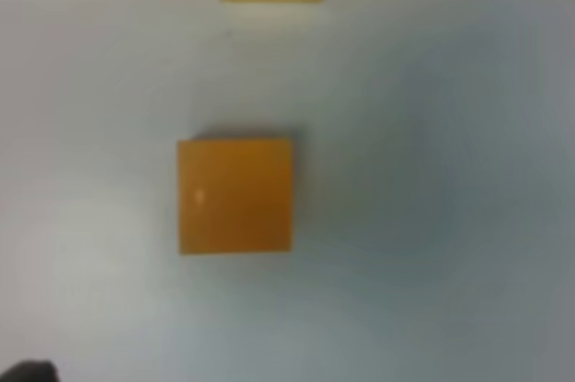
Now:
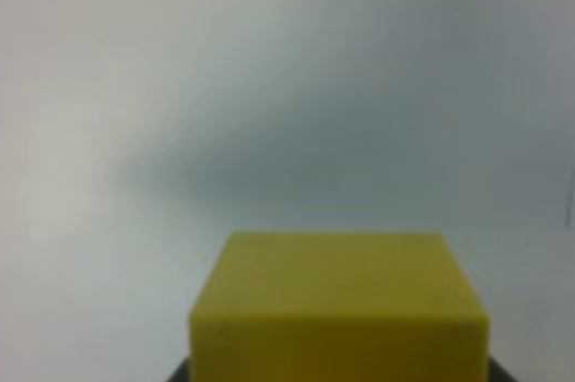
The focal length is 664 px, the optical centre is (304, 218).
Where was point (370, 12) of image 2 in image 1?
out of view
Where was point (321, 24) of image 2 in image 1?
out of view
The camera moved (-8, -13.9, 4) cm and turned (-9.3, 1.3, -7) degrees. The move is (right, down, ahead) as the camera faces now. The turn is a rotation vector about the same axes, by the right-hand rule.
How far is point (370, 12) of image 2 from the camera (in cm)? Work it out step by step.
Match in image 1: out of view, so can't triangulate
Depth ≈ 18.7 cm
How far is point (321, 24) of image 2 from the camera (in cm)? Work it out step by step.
Match in image 1: out of view, so can't triangulate
Depth ≈ 18.7 cm
